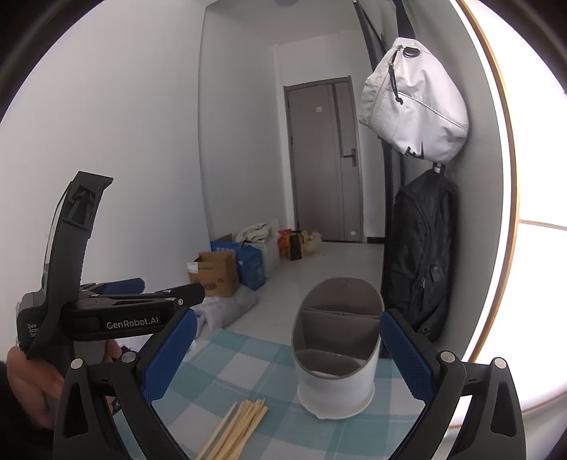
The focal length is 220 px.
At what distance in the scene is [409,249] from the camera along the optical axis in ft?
1.301

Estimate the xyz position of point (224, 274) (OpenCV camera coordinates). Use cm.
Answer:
(-36.7, 15.4, 116.6)

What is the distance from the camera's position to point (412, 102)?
0.289 metres

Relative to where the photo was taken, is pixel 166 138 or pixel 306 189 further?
pixel 306 189

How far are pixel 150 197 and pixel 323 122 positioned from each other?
2.045 meters

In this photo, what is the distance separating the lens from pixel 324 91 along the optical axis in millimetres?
2067

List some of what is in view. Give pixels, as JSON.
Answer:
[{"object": "divided white holder", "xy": [337, 349]}]

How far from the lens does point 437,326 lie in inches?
16.14

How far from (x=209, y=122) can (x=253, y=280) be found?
1201 mm

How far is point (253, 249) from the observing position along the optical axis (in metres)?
1.533

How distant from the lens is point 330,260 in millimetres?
2010

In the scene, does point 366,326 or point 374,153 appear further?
point 374,153

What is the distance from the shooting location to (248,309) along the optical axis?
4.156 ft

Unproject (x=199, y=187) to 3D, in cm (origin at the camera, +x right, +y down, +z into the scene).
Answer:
(-59.7, -38.8, 131.5)

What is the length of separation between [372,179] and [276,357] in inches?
89.21

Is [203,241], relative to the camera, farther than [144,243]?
Yes

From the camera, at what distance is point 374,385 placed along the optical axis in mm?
275

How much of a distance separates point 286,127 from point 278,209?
1.019 meters
